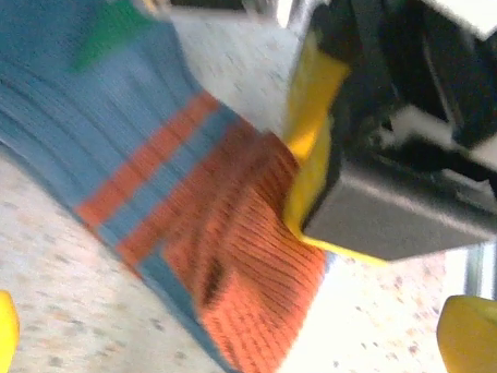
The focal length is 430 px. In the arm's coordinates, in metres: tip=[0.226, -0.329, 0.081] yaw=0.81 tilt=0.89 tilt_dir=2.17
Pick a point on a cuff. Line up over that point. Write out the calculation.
Cuff: at (254, 278)
Spot straight below the gripper: (183, 324)
Gap right in the image ≈ 0.021 m
Gap up in the image ≈ 0.014 m
Image right, in the arm's axes = (cos(yaw), sin(yaw)) = (cos(0.81), sin(0.81)) = (0.689, 0.724)
Image up, in the arm's axes = (-sin(yaw), cos(yaw)) = (-0.724, 0.689)
Move = gap right × image right + gap up × image up = 0.021 × (0.689, 0.724) + 0.014 × (-0.724, 0.689) = (0.004, 0.025) m
Target = tip + move = (0.226, -0.329) + (0.004, 0.025) = (0.230, -0.304) m
Length of the move = √(0.004² + 0.025²) = 0.025 m
Lined up before moving (within 0.02 m)? 0.025 ≥ 0.02, so no
